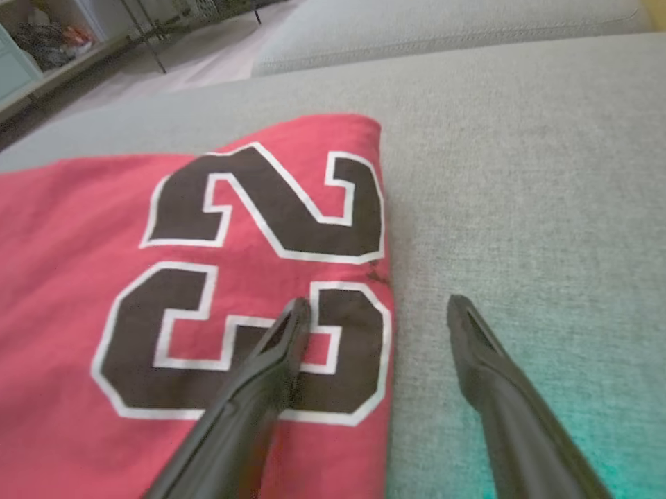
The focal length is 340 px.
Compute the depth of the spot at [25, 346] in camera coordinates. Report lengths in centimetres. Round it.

12 centimetres.

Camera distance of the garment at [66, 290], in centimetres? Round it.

12 centimetres.

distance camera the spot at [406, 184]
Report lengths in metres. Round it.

0.16 metres.

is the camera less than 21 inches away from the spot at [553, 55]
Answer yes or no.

Yes.

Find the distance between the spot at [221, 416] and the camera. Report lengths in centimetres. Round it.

7 centimetres.

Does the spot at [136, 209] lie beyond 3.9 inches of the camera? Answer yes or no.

Yes.

